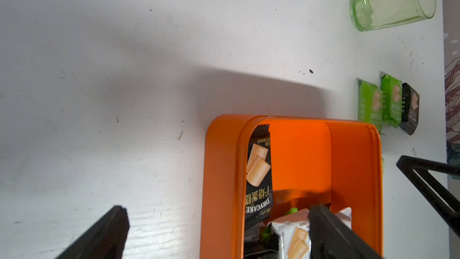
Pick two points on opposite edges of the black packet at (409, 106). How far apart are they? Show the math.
Physical size ≈ 8.1 cm
Edges: (408, 133), (411, 87)
Size in pixels = √((411 - 408)² + (133 - 87)²) = 46 px
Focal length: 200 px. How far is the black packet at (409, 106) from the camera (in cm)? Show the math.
Distance from the camera = focal length × physical size / size in pixels = 200 × 8.1 / 46 = 35.2 cm
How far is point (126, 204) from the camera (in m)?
0.15
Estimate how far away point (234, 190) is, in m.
0.14
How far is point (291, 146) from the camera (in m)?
0.23
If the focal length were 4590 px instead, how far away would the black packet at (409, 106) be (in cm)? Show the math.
Distance from the camera = focal length × physical size / size in pixels = 4590 × 8.1 / 46 = 808.2 cm
